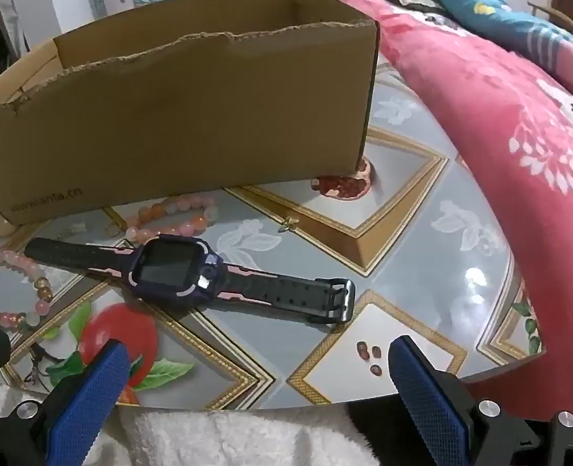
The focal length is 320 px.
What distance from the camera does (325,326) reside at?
155 millimetres

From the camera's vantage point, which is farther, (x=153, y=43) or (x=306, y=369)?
(x=153, y=43)

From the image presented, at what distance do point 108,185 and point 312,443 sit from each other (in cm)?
20.2

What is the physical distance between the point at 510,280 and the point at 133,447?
0.232m

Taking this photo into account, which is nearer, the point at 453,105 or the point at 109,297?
the point at 109,297

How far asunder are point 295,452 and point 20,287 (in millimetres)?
207

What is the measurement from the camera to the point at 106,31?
10.58 inches

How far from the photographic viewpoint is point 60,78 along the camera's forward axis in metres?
0.126

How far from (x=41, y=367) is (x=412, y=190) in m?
0.265

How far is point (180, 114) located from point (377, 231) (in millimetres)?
135

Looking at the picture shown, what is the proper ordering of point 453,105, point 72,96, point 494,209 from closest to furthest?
point 72,96
point 494,209
point 453,105

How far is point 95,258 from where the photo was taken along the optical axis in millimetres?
175

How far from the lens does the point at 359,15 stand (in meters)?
0.154

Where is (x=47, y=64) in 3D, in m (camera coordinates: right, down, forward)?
(-0.259, -0.195, 0.245)

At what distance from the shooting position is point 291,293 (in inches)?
6.30

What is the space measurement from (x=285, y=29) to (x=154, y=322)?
0.165 metres

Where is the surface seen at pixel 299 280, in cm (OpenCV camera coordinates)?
(0.7, 2.4, 16.5)

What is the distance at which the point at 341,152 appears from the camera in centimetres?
20.7

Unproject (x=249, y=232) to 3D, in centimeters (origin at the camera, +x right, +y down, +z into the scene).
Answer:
(-2.2, -0.1, 19.2)

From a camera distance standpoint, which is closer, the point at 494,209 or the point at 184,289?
the point at 184,289

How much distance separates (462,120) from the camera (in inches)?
10.55

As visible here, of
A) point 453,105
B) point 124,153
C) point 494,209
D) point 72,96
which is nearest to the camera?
point 72,96

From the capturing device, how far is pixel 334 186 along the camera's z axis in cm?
21.8
